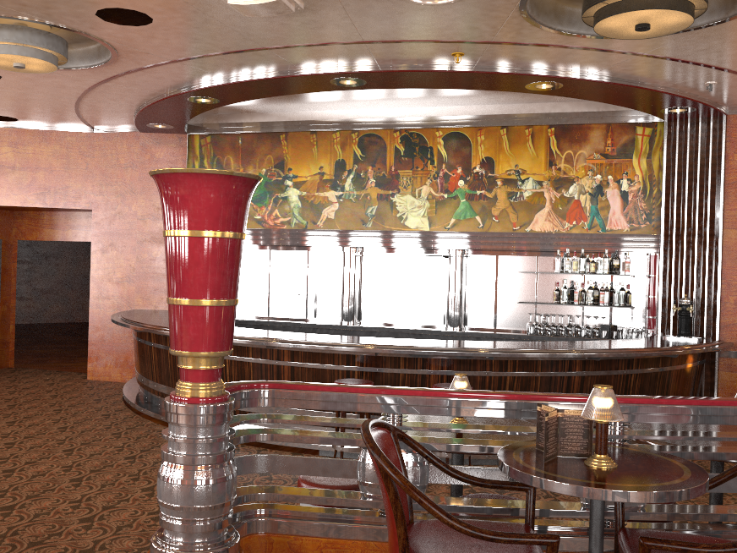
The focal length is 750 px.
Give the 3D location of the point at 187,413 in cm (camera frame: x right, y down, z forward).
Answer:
(-60, 45, 247)

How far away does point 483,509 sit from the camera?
2.78m

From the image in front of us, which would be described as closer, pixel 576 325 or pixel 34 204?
pixel 576 325

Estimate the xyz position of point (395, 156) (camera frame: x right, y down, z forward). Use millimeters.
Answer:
(356, -1560, 9776)

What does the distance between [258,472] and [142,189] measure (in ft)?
27.3

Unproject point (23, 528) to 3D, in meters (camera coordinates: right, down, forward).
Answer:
(-2.20, 1.60, 4.72)

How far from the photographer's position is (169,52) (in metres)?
6.68

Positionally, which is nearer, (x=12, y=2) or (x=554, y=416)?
(x=554, y=416)

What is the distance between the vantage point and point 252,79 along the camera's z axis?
7.37 m

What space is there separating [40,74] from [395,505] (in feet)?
22.7

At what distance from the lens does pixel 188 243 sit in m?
2.45

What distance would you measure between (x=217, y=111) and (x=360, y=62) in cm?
387

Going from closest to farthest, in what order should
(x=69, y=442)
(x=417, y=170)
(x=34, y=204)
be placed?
(x=69, y=442) → (x=417, y=170) → (x=34, y=204)

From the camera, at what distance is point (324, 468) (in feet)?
9.39

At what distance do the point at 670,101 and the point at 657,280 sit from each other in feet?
7.09

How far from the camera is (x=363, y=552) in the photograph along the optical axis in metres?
2.76

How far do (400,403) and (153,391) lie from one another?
622 centimetres

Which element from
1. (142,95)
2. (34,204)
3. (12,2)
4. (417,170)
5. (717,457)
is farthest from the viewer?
(34,204)

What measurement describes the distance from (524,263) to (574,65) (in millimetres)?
3247

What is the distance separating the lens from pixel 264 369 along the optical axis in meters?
7.17

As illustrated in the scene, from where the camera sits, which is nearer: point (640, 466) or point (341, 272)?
point (640, 466)

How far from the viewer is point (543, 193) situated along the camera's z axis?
9287 mm

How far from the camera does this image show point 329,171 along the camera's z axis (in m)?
10.0
